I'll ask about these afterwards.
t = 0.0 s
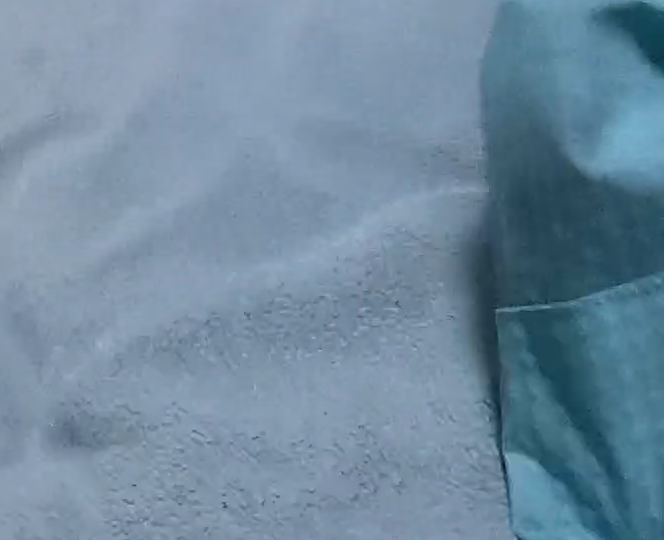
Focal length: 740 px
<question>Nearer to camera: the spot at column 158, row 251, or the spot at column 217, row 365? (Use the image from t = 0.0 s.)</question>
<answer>the spot at column 217, row 365</answer>
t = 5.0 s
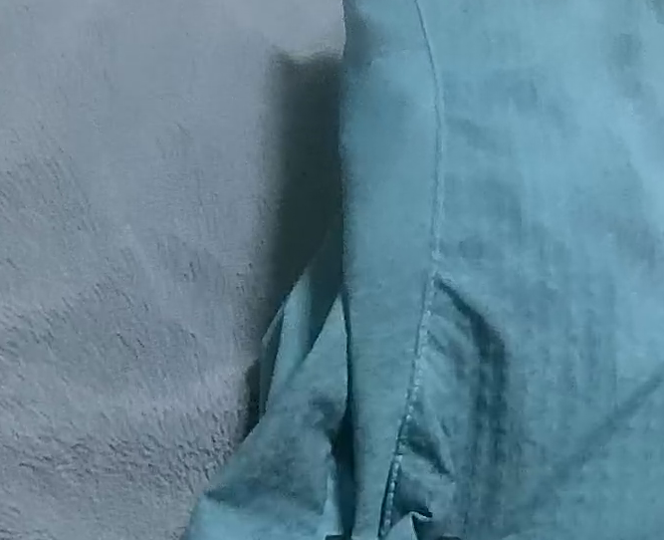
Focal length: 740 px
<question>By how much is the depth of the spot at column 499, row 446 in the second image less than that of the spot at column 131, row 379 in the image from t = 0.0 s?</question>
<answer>3.6 cm</answer>
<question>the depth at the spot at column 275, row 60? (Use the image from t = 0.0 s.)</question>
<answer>29.4 cm</answer>
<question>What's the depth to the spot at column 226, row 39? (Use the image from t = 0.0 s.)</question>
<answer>31.6 cm</answer>
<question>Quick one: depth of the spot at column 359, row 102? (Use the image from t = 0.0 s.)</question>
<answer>26.3 cm</answer>
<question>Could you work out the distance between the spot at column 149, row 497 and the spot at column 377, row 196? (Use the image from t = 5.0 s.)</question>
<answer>10.5 cm</answer>
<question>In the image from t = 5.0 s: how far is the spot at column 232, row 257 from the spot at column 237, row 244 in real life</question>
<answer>0.6 cm</answer>
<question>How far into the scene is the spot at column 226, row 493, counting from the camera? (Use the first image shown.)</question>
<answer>17.4 cm</answer>
